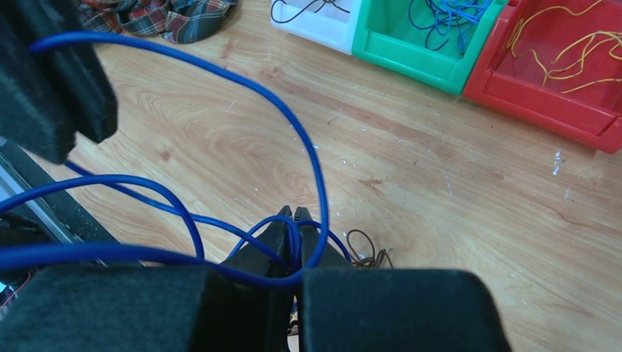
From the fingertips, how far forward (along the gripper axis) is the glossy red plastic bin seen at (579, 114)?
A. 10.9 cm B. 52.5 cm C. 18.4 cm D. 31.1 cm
A
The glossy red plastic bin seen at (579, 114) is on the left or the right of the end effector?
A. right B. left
A
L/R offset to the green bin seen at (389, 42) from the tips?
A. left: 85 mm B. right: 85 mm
B
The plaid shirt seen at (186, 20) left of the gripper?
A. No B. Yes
B
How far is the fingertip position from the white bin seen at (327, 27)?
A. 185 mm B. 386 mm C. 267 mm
C
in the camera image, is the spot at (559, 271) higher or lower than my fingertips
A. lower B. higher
A
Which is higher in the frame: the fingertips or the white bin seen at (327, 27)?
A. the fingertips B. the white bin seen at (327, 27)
B
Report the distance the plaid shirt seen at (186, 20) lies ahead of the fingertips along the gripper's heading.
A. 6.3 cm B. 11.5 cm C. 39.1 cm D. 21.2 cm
C
